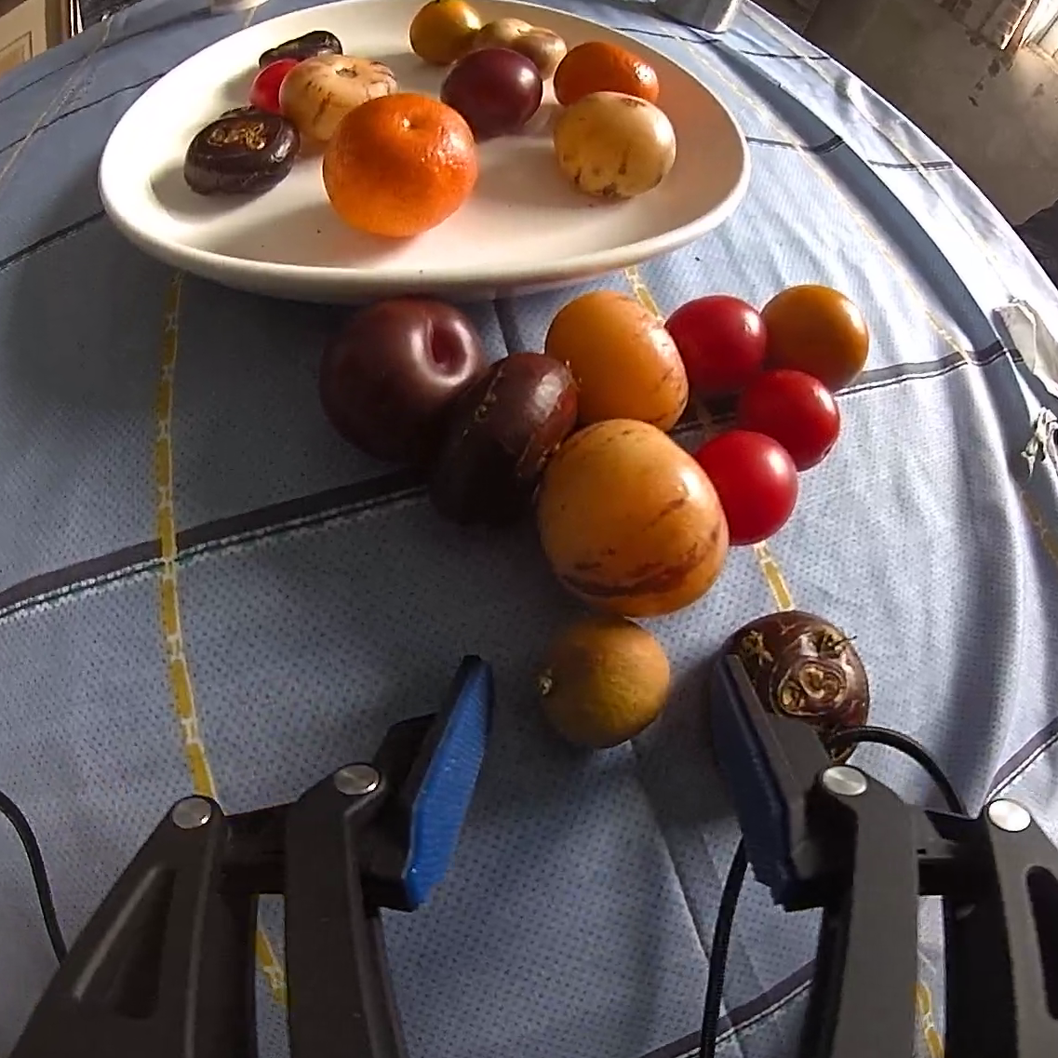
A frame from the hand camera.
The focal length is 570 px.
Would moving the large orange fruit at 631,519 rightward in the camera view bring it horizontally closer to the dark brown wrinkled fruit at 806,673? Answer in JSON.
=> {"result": "yes"}
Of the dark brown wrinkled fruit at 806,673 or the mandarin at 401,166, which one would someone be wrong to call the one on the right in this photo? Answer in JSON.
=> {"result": "the mandarin"}
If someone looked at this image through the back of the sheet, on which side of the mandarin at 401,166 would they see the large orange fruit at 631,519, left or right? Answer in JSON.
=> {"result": "left"}
